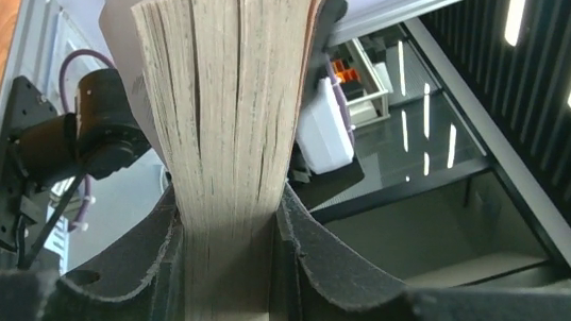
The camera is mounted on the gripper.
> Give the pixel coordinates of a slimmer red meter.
Slimmer red meter not found.
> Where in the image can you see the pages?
x=234, y=63
